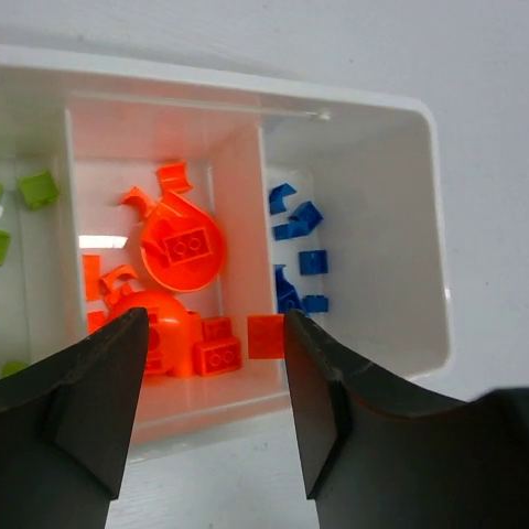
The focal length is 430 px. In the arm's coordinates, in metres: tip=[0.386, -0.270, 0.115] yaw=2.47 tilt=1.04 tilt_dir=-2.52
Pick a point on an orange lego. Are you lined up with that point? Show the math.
Orange lego: pixel (266, 336)
Going straight down, the gripper lands at: (159, 314)
Error right in the image ~ 0.016 m
Error up in the image ~ -0.007 m
Image right, in the arm's axes = (cos(yaw), sin(yaw)) = (cos(2.47), sin(2.47)) = (-0.783, 0.622)
Image up, in the arm's axes = (-sin(yaw), cos(yaw)) = (-0.622, -0.783)
Move = error right * image right + error up * image up = 0.016 * (-0.783, 0.622) + (-0.007) * (-0.622, -0.783) = (-0.008, 0.015) m
New position = tip + move = (0.386, -0.270) + (-0.008, 0.015) = (0.378, -0.255) m
Length of the move = sqrt((-0.008)**2 + 0.015**2) = 0.017 m
Lined up (within 0.02 m)? 0.017 < 0.02, so yes
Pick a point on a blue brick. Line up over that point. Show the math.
Blue brick: pixel (313, 261)
Going straight down, the gripper lands at: (159, 314)
Error right in the image ~ 0.106 m
Error up in the image ~ 0.033 m
Image right, in the arm's axes = (cos(yaw), sin(yaw)) = (cos(2.47), sin(2.47)) = (-0.783, 0.622)
Image up, in the arm's axes = (-sin(yaw), cos(yaw)) = (-0.622, -0.783)
Move = error right * image right + error up * image up = 0.106 * (-0.783, 0.622) + 0.033 * (-0.622, -0.783) = (-0.104, 0.040) m
New position = tip + move = (0.386, -0.270) + (-0.104, 0.040) = (0.282, -0.230) m
Length of the move = sqrt((-0.104)**2 + 0.040**2) = 0.111 m
Lined up before moving (within 0.02 m)? 0.111 >= 0.02, so no
